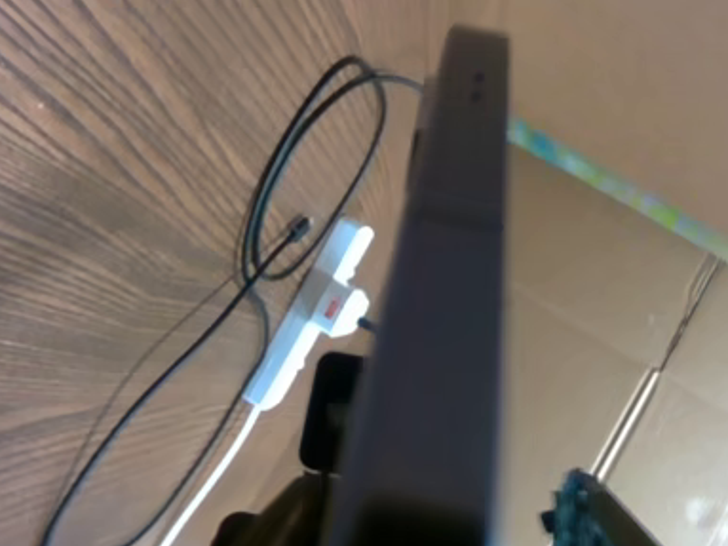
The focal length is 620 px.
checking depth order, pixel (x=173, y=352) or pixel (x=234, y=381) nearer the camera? pixel (x=173, y=352)
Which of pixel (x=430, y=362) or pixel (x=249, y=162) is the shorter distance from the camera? pixel (x=430, y=362)
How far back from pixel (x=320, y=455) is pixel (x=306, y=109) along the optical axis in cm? 20.4
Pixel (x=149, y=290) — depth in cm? 35.6
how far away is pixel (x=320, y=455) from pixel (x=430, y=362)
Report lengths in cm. 14.1
